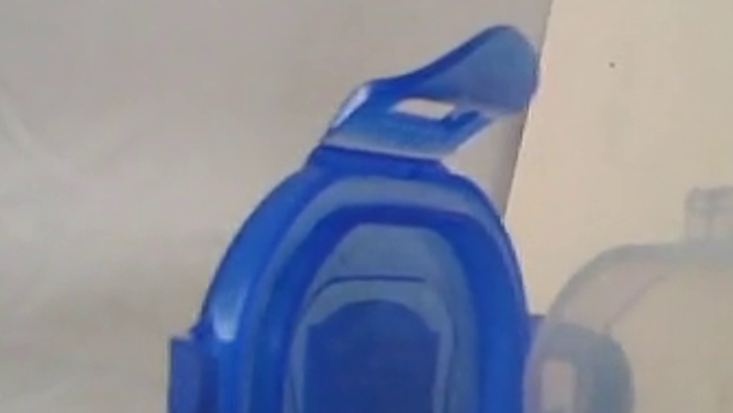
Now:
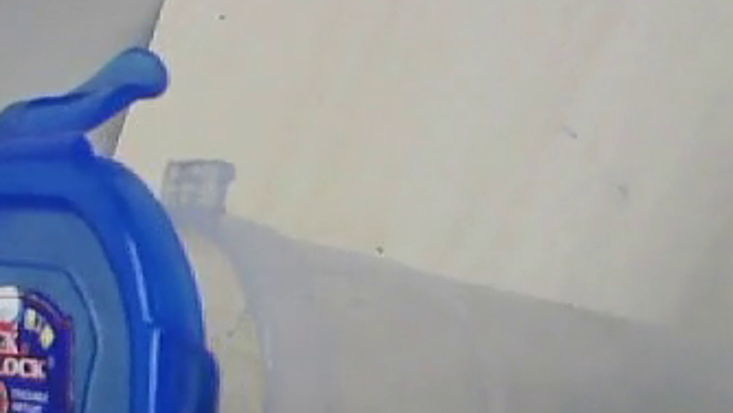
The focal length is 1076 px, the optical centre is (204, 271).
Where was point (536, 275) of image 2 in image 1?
out of view
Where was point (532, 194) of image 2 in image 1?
out of view
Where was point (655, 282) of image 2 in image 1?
out of view
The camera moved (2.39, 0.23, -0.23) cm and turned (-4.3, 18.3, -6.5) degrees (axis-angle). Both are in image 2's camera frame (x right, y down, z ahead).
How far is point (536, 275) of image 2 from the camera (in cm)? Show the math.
Same point in image 1: out of view, so can't triangulate
Estimated depth ~ 31.9 cm
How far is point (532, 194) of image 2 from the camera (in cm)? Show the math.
Same point in image 1: out of view, so can't triangulate
Estimated depth ~ 32.5 cm
